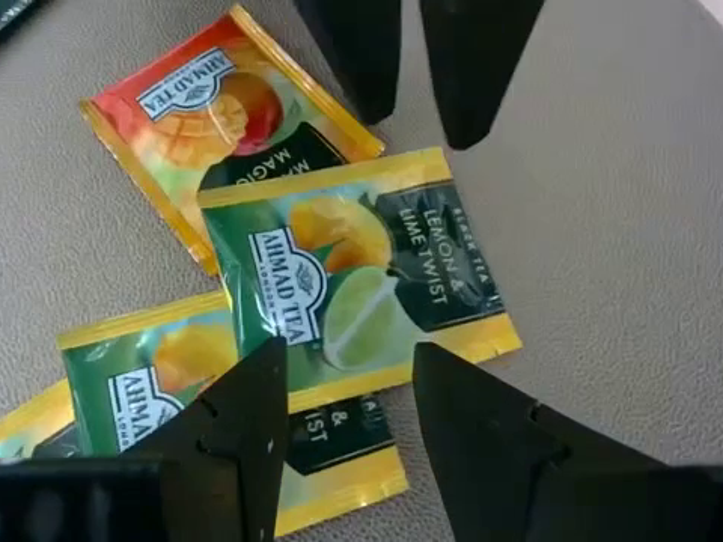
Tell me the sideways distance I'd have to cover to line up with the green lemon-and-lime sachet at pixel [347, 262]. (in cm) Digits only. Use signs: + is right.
-0.1
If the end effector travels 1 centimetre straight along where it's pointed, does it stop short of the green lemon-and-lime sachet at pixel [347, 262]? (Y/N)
Y
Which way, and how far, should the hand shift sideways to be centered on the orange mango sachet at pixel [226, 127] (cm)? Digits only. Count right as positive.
-3.6
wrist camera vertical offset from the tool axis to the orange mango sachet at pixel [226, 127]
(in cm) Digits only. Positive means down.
-4.7
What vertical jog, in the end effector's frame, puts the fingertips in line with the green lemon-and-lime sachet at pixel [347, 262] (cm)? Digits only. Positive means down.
-1.4
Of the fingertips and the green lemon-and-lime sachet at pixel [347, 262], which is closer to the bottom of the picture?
the fingertips
